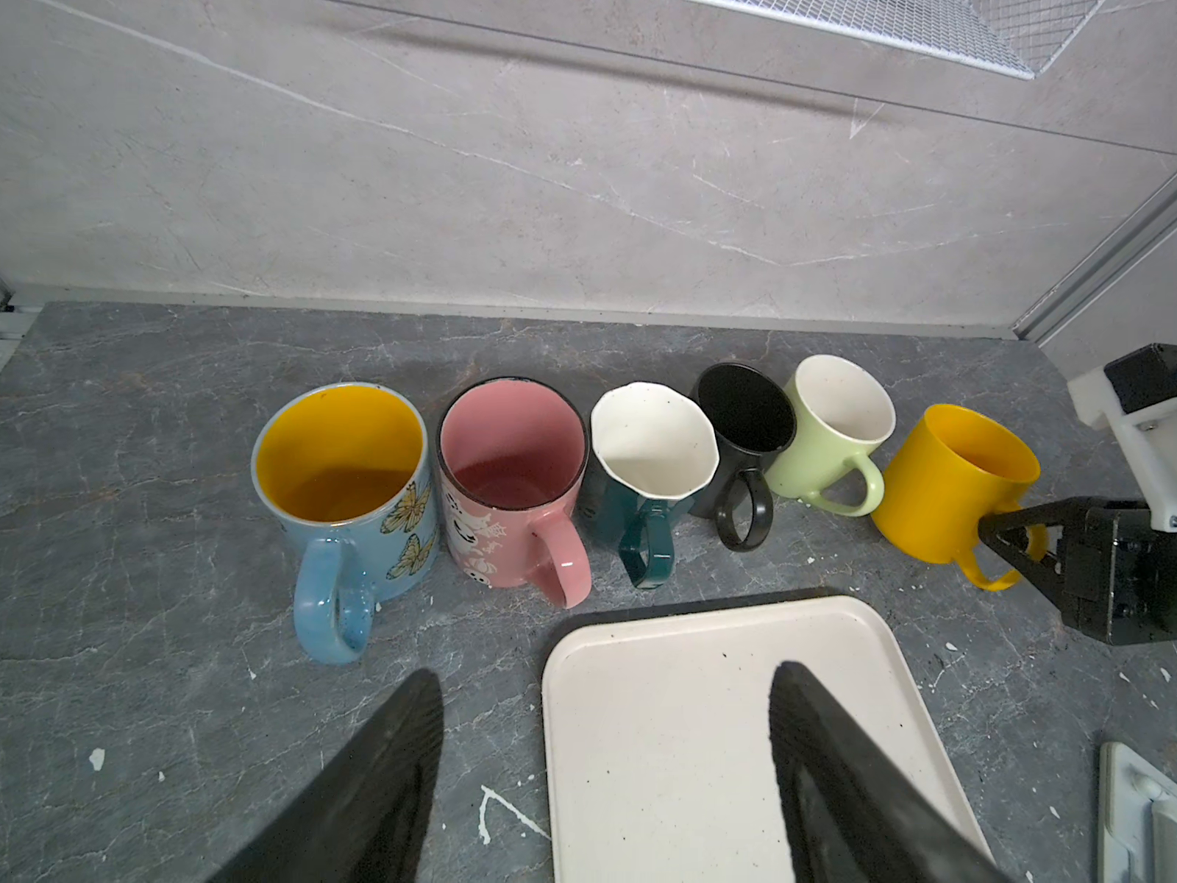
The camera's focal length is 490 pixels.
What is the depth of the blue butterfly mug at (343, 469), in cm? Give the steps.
Real span ≈ 12.7 cm
Endpoints: (320, 388), (381, 601)
Apparent span = √((381 − 320)² + (601 − 388)²) = 222 px
Distance from the camera = focal length × real span ÷ apparent span = 490 × 12.7 ÷ 222 = 28.0 cm
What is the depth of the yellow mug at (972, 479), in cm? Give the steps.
Real span ≈ 11.5 cm
Endpoints: (933, 563), (999, 424)
Apparent span = √((999 − 933)² + (563 − 424)²) = 154 px
Distance from the camera = focal length × real span ÷ apparent span = 490 × 11.5 ÷ 154 = 36.6 cm
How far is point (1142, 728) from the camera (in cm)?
39.1
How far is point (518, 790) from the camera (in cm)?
28.8
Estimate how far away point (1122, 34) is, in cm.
43.3
